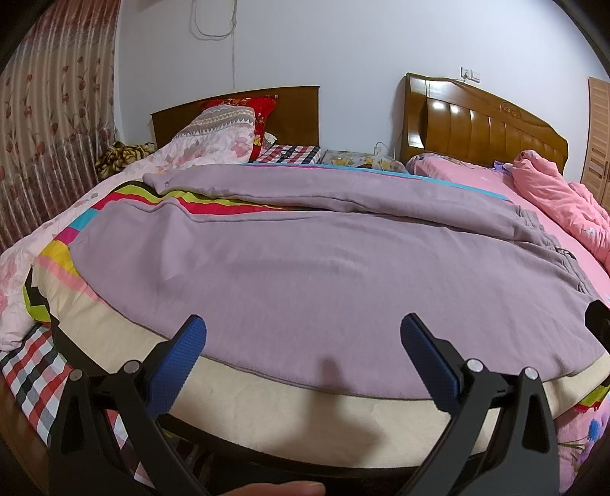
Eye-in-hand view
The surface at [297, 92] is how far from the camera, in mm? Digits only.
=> 1375
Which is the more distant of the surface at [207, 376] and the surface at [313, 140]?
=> surface at [313, 140]
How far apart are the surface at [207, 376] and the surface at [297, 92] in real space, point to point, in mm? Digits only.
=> 1728
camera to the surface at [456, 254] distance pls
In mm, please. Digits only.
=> 247
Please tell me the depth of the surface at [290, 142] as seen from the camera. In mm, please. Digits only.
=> 1607
